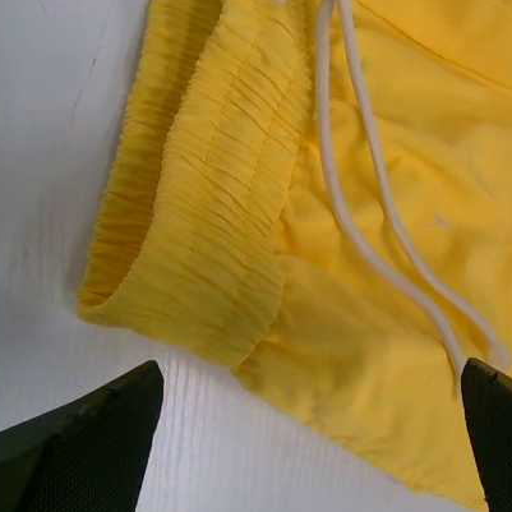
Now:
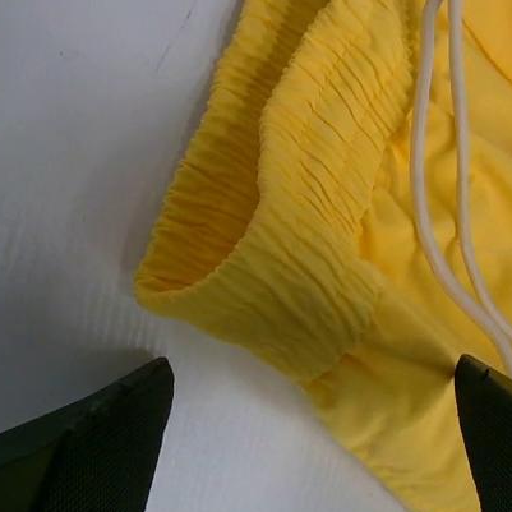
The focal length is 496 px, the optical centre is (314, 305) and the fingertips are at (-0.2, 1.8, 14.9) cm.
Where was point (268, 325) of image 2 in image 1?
[180, 326]
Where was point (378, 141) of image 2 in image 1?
[289, 143]
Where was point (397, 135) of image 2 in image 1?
[310, 134]
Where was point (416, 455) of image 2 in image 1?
[356, 423]
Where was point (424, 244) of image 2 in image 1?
[346, 232]
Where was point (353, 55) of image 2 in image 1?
[247, 72]
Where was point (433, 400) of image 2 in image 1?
[355, 375]
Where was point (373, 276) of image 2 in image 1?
[289, 269]
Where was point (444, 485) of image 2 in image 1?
[399, 448]
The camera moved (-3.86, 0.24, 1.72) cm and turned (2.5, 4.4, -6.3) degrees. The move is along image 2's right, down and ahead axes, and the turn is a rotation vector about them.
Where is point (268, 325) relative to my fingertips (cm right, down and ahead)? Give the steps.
In image 1: (180, 326)
Lens distortion: small
With the camera's turn undone = (180, 326) rotated by (-2.5, -4.4, 6.3) degrees = (135, 331)
Shift in x = 135 - 268 = -133 px
Pixels from centre = 135 - 314 = -179 px
Depth = (focal length × move right - pixels from centre × move ahead) / shift = (496 × (-3.86) - (-179) × 1.72) / (-133) = (-1914.56 - (-307.88)) / (-133) = -1606.68 / (-133) = 12.1 cm
Right of the camera = (x - centre x) × depth / focal length = (268 - 314) × 12.1 / 496 = -1.1 cm
Down from the camera = (y - centre y) × depth / focal length = (325 - 305) × 12.1 / 496 = 0.5 cm
From the fingertips = (right, down, depth) - fingertips = (-1.1, 0.5, 12.1) - (-0.2, 1.8, 14.9) = (-0.9, -1.3, -2.8) cm
Would closing now pinch that exact spot? no
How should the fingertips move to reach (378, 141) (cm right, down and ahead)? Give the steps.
In image 1: (289, 143)
Lens distortion: small
With the camera's turn undone = (289, 143) rotated by (-2.5, -4.4, 6.3) degrees = (268, 162)
Shift in x = 268 - 378 = -110 px
Pixels from centre = 268 - 314 = -46 px
Depth = (focal length × move right - pixels from centre × move ahead) / shift = (496 × (-3.86) - (-46) × 1.72) / (-110) = (-1914.56 - (-79.12)) / (-110) = -1835.44 / (-110) = 16.7 cm
Right of the camera = (x - centre x) × depth / focal length = (378 - 314) × 16.7 / 496 = 2.2 cm
Down from the camera = (y - centre y) × depth / focal length = (141 - 305) × 16.7 / 496 = -5.5 cm
From the fingertips = (right, down, depth) - fingertips = (2.2, -5.5, 16.7) - (-0.2, 1.8, 14.9) = (2.4, -7.3, 1.8) cm
Would closing now pinch that exact spot? no
